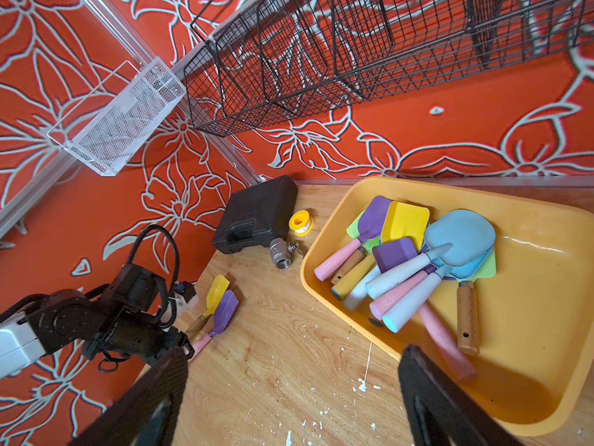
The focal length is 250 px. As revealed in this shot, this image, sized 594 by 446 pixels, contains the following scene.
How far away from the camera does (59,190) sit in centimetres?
55.9

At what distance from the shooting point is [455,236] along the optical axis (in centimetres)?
38.2

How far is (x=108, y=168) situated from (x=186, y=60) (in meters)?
0.279

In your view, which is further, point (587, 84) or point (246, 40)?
point (246, 40)

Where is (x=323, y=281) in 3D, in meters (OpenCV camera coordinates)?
(0.049, 0.102, 0.468)

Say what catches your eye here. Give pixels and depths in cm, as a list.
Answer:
- storage box [546,309]: 31.3 cm

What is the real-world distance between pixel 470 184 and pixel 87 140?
0.730 metres

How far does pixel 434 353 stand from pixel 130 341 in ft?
1.562

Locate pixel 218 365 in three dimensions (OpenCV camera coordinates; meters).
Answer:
(-0.169, 0.286, 0.543)

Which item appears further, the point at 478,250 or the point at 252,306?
the point at 252,306

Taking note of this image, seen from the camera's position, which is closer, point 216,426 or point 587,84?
point 587,84

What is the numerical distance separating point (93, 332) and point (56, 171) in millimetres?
384

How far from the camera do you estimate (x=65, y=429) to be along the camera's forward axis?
0.603 meters

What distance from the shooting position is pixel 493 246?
36.8 cm

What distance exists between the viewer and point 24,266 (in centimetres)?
52.9

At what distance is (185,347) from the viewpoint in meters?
0.548

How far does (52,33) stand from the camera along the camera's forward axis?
52.5cm

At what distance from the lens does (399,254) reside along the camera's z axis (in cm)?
42.7
